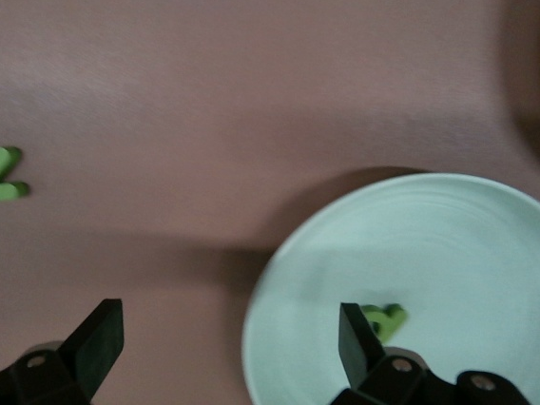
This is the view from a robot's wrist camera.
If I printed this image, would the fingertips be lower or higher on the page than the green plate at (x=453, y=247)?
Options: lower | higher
lower
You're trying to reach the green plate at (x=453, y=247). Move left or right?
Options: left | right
right
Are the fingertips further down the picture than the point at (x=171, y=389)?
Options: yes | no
no
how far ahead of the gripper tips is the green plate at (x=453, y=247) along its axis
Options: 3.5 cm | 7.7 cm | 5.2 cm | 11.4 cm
5.2 cm
